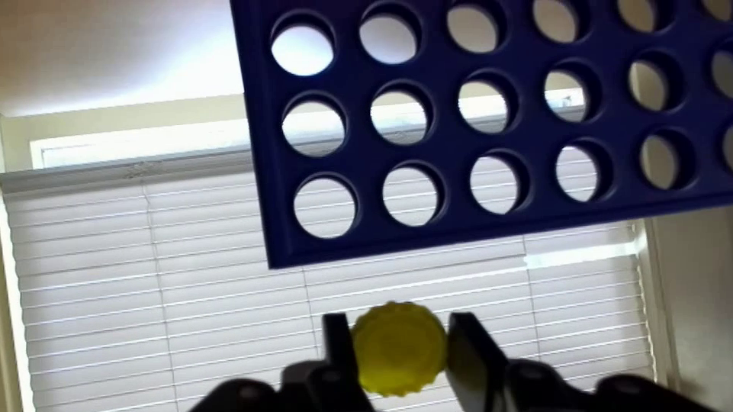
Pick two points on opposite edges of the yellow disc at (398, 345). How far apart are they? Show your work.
True span: about 2.7 cm
Opposite edges: (398, 303), (398, 395)
Apparent span = 395 - 303 = 92 px
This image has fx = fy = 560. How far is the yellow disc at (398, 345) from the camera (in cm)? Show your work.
Distance = focal length * true span / apparent span = 560 * 2.7 / 92 = 16.4 cm
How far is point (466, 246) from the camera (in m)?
0.783
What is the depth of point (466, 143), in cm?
21.9
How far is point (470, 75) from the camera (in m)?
0.220
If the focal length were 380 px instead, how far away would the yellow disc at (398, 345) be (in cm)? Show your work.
Distance = focal length * true span / apparent span = 380 * 2.7 / 92 = 11.2 cm
